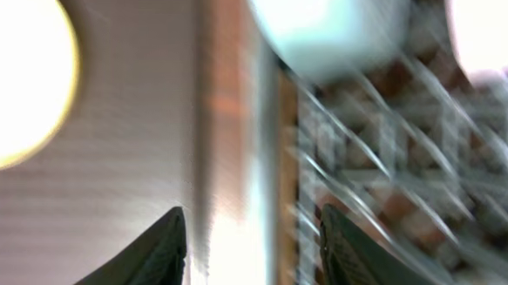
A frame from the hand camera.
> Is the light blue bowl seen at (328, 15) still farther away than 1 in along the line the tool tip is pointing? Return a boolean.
True
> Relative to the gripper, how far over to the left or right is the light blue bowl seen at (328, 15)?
Right by 1.6 in.
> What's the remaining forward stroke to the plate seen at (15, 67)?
Around 7.2 in.
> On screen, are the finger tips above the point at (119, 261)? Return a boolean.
True.
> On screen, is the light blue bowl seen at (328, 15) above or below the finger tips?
Above.
